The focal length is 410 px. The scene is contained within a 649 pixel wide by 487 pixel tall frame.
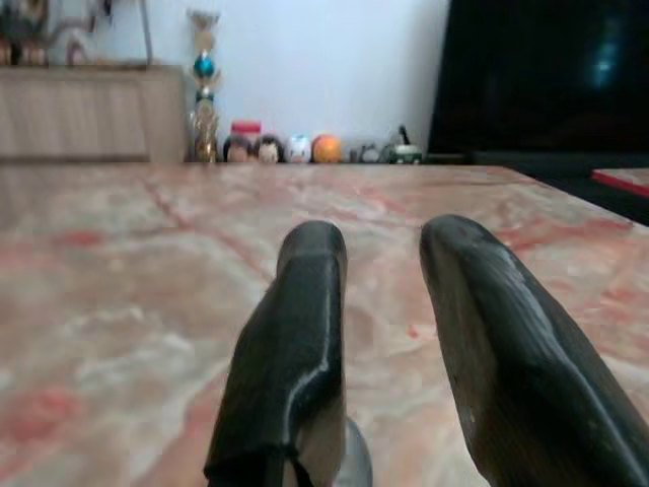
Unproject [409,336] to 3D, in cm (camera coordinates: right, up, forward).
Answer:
(6.7, -7.6, 32.5)

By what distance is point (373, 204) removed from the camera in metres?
0.64

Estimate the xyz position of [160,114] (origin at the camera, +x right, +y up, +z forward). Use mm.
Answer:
(-378, 291, 951)

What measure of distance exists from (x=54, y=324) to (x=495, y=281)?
0.36 m

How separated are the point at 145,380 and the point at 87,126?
747 millimetres

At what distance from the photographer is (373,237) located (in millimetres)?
507

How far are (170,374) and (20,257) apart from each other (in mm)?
268

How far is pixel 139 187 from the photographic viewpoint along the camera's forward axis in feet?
2.21

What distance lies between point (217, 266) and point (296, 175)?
0.40 meters

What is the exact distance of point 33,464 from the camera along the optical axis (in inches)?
8.53

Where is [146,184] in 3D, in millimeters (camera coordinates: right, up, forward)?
(-297, 93, 688)

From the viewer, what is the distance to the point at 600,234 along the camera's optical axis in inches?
21.39

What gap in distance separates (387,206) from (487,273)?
56.3cm

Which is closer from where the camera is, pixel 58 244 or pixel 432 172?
pixel 58 244

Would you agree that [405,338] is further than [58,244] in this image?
No

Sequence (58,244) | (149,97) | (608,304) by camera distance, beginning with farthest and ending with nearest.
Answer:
1. (149,97)
2. (58,244)
3. (608,304)

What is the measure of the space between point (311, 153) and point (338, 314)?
1421mm

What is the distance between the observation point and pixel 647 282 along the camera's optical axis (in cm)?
42.2

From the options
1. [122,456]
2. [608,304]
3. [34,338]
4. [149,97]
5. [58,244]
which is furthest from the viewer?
[149,97]

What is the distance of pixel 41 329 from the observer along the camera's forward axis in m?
0.32

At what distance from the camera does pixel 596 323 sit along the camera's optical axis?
1.156ft

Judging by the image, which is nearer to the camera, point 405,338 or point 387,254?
point 405,338

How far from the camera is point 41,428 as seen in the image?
237mm
